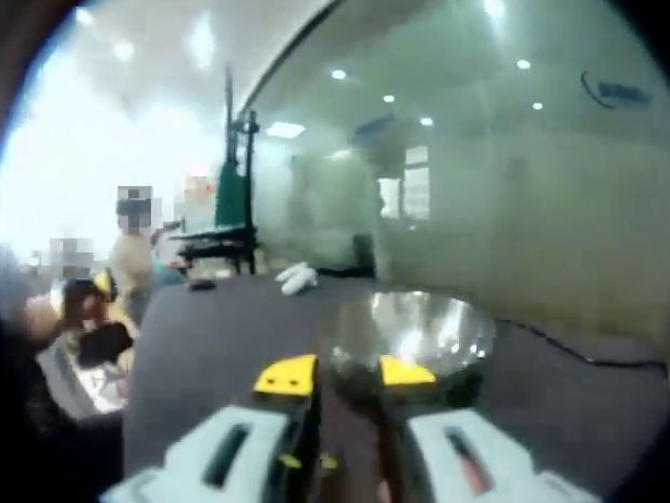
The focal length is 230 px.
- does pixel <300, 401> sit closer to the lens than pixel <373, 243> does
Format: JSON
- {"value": true}
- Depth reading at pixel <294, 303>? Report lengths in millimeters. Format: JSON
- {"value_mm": 557}
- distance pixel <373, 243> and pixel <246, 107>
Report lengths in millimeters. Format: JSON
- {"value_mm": 2301}
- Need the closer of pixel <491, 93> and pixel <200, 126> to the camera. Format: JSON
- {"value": "pixel <491, 93>"}
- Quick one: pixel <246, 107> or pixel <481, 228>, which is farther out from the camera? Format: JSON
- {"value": "pixel <246, 107>"}
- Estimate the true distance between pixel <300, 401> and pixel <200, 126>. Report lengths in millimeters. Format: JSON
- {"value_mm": 3745}
